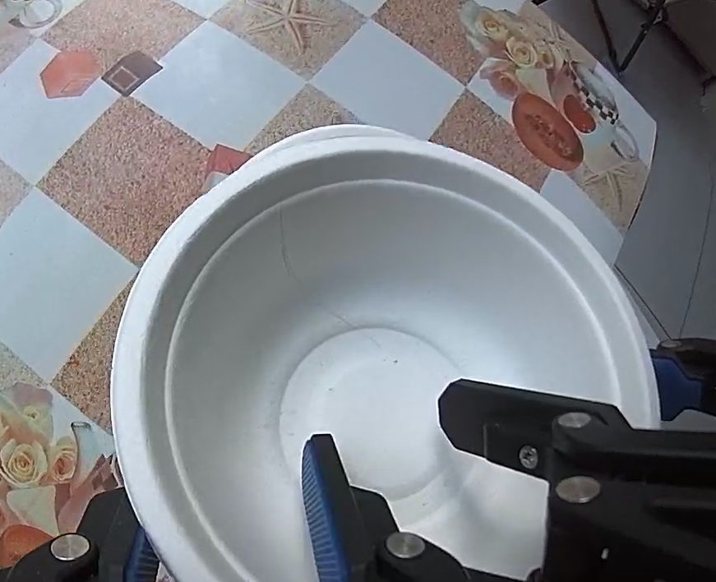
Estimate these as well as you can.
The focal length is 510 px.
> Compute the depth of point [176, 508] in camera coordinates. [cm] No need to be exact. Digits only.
8
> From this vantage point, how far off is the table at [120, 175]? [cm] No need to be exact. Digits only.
20
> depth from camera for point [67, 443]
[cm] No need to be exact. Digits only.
18
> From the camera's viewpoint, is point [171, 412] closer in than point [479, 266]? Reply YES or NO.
YES.
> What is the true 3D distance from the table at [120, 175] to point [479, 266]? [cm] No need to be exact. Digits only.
16
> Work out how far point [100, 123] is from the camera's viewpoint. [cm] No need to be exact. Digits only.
21
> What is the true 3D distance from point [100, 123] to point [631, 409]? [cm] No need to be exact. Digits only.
24
